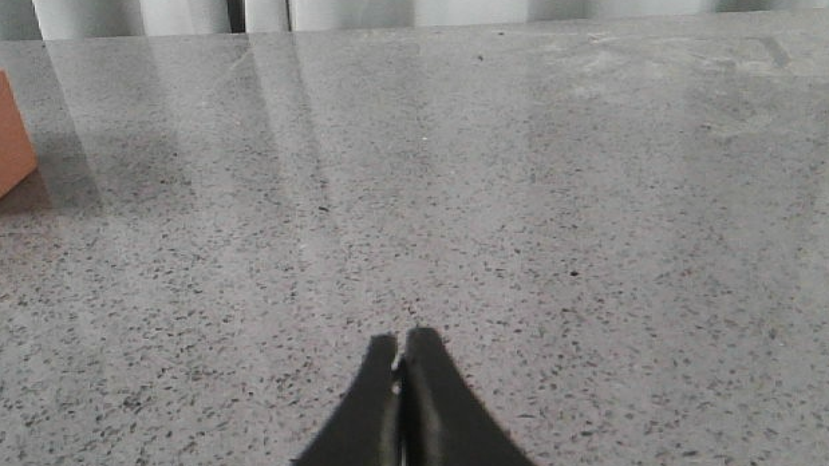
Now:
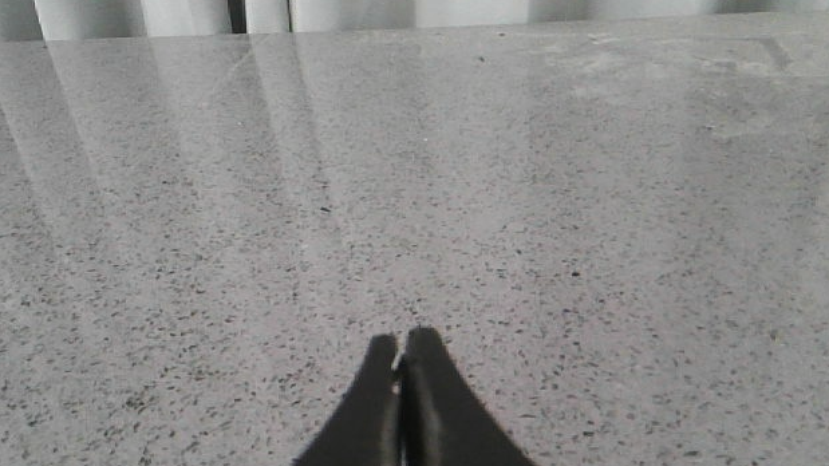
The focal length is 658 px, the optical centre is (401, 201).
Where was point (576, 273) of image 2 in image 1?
[575, 273]
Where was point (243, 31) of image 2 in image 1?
[241, 30]
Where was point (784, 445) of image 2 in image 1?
[783, 445]
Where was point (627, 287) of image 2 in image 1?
[626, 286]
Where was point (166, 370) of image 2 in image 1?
[163, 370]
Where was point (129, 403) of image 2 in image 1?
[126, 404]
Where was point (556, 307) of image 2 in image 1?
[554, 306]
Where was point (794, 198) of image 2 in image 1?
[794, 197]
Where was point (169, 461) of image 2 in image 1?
[166, 461]
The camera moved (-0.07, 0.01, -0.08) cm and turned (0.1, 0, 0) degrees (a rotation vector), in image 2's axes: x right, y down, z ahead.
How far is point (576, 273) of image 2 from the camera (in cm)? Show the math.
Same point in image 1: (575, 273)
Lens distortion: small
Corrected for the turn = (575, 273) rotated by (-0.1, 0, 0) degrees = (575, 274)
Parallax in x = 575 − 576 = -1 px, too small to triangulate
Depth ≈ 26.6 cm
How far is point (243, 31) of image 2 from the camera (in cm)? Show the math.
Same point in image 1: (241, 30)
Lens distortion: small
Corrected for the turn = (241, 30) rotated by (-0.1, 0, 0) degrees = (241, 31)
Parallax in x = 241 − 243 = -2 px, too small to triangulate
Depth ≈ 66.6 cm
